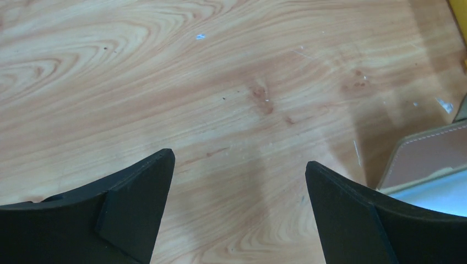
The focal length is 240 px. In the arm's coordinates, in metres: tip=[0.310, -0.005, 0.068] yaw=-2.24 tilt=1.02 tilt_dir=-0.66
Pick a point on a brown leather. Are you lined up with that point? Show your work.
Brown leather: at (430, 151)
Where the gripper would land if it went straight down: (238, 165)
Offset right in the image ~ 0.129 m
Offset up in the image ~ 0.011 m
Image right, in the arm's axes = (cos(yaw), sin(yaw)) = (cos(-2.24), sin(-2.24)) = (-0.620, -0.784)
Image up, in the arm's axes = (-sin(yaw), cos(yaw)) = (0.784, -0.620)
Move = offset right * image right + offset up * image up = 0.129 * (-0.620, -0.784) + 0.011 * (0.784, -0.620) = (-0.071, -0.108) m
Target = tip + move = (0.310, -0.005) + (-0.071, -0.108) = (0.239, -0.113) m
Distance to move = sqrt((-0.071)**2 + (-0.108)**2) = 0.129 m
Lined up (within 0.02 m)? 0.129 >= 0.02, so no
